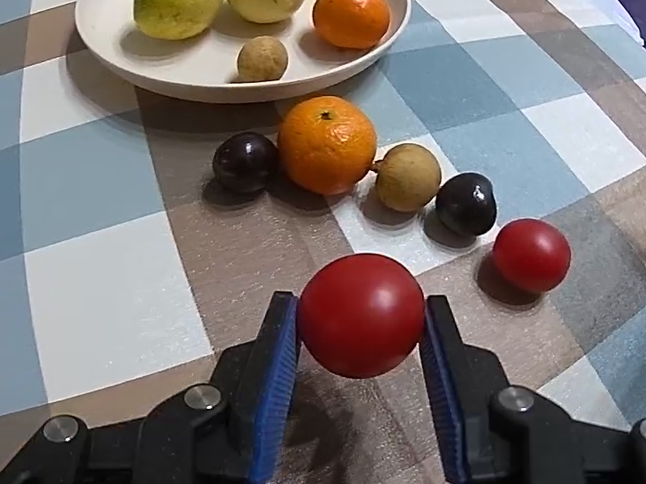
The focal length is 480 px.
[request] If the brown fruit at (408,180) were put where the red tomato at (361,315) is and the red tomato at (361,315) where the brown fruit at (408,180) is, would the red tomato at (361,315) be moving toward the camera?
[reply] no
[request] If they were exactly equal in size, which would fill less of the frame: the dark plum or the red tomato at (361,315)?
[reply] the dark plum
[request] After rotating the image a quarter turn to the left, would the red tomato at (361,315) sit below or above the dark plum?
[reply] below
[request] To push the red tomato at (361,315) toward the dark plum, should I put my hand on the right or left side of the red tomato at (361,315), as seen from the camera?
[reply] left
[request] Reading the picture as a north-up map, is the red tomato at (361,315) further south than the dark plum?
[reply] yes
